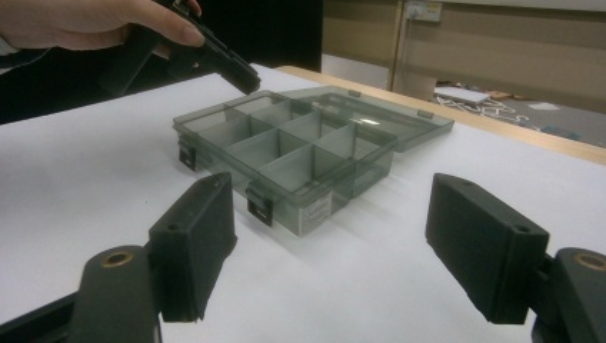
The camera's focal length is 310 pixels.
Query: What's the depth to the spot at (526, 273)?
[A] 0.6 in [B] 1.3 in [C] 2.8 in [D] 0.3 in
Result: C
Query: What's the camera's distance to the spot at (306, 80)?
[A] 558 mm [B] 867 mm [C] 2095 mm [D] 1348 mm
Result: A
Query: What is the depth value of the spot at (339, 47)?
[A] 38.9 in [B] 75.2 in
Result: B
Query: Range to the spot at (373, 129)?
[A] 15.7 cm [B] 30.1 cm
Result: B
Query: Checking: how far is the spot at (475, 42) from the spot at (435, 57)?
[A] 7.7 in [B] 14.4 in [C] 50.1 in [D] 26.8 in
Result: A
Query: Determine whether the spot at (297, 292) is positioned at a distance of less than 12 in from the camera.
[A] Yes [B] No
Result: A
